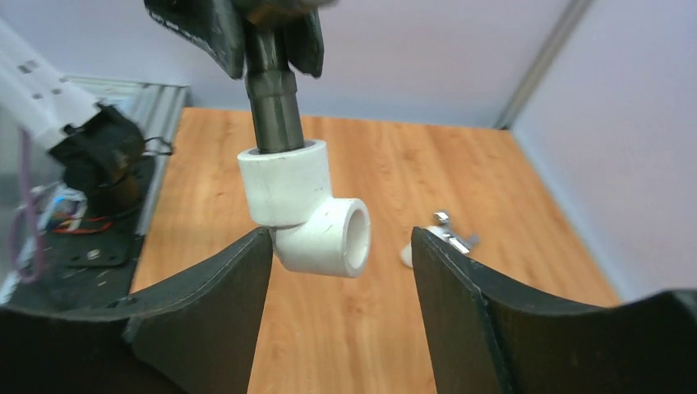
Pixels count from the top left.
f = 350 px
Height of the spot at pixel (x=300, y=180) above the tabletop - 13.1 inches
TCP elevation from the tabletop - 12.2 inches
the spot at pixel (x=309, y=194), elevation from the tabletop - 12.9 inches
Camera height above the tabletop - 17.0 inches
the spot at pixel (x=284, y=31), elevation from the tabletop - 14.7 inches
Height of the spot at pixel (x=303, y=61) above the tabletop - 14.5 inches
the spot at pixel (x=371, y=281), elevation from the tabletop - 0.0 inches
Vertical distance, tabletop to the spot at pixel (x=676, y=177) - 6.5 inches
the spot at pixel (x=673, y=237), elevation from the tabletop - 4.2 inches
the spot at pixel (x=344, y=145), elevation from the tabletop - 0.0 inches
